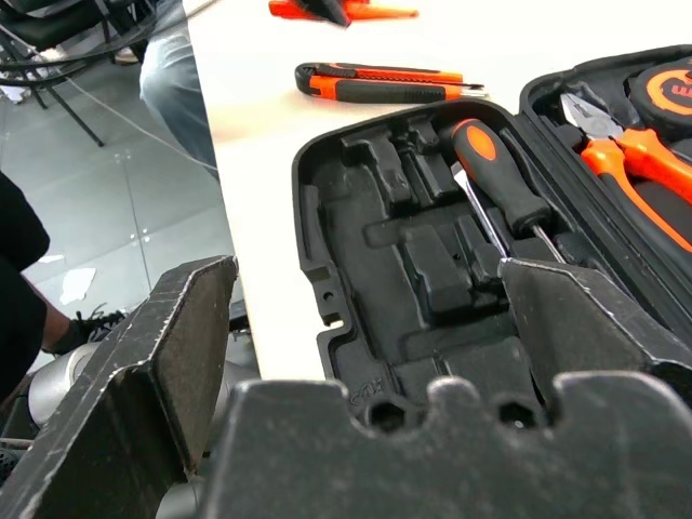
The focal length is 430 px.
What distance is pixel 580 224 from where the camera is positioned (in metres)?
0.21

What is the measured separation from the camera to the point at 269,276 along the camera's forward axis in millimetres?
243

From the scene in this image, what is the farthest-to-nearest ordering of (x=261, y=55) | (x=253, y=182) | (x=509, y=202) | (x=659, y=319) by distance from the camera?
(x=261, y=55), (x=253, y=182), (x=509, y=202), (x=659, y=319)

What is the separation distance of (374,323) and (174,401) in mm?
155

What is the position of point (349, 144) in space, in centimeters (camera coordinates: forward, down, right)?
(27.0, -7.2, 0.6)

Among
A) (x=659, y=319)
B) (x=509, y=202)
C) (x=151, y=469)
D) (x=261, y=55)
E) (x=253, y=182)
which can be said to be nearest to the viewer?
(x=151, y=469)

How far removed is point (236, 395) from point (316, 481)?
1.6 centimetres

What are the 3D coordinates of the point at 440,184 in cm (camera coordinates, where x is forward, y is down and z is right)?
(25.1, -4.4, 5.9)

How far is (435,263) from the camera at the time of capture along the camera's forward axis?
213 mm

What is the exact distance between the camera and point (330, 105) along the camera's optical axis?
1.093ft

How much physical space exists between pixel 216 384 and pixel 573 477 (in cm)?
6.4

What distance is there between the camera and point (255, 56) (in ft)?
1.29

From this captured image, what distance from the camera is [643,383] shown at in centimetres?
5.2

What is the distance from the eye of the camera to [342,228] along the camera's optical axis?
0.815 ft

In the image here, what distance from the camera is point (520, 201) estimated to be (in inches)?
8.84

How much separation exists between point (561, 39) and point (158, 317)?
0.39 m

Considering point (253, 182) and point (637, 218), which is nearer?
point (637, 218)

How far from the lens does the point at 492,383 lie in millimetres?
176

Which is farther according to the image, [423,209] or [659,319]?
[423,209]

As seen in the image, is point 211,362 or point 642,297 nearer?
point 211,362

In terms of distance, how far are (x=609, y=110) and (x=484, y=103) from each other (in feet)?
0.24

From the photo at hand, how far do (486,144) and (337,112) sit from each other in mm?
123

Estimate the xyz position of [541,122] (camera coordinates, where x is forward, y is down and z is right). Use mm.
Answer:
(252, -80, 118)
